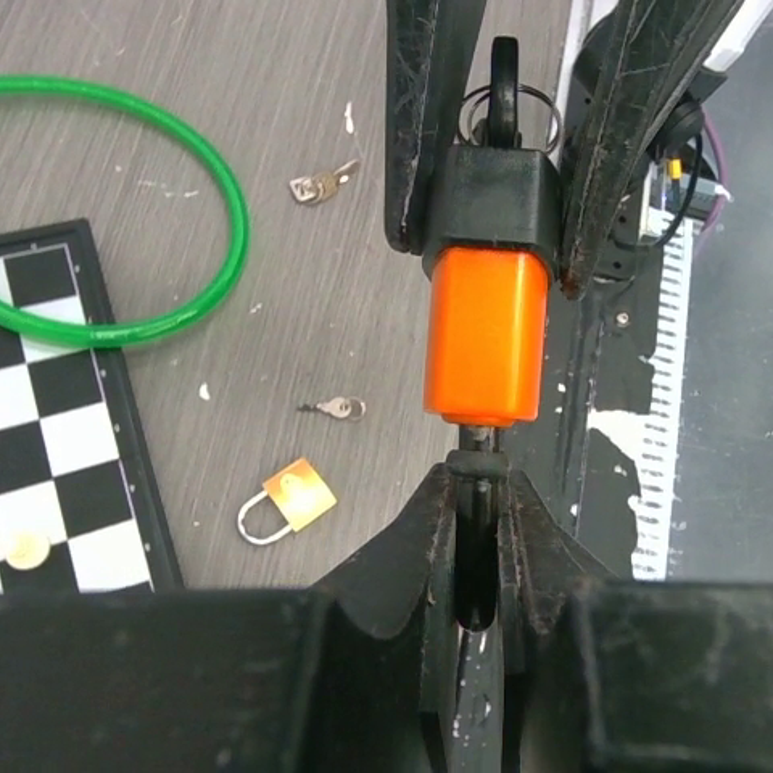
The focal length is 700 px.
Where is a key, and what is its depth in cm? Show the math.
Position in the image: (313, 189)
Opposite edges: (294, 195), (351, 177)
Span in the image = √((351 − 294)² + (195 − 177)²) = 60 px
Physical span ≈ 4.3 cm
Distance from the camera = focal length × physical span ÷ span in the image = 700 × 4.3 ÷ 60 = 50.2 cm
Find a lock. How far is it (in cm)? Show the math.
Position in the image: (298, 491)
Opposite edges: (265, 483), (298, 530)
Span in the image = √((298 − 265)² + (530 − 483)²) = 57 px
Physical span ≈ 3.6 cm
Distance from the camera = focal length × physical span ÷ span in the image = 700 × 3.6 ÷ 57 = 44.2 cm
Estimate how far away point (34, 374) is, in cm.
40.6
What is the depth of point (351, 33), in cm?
54.6
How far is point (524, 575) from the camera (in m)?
0.083
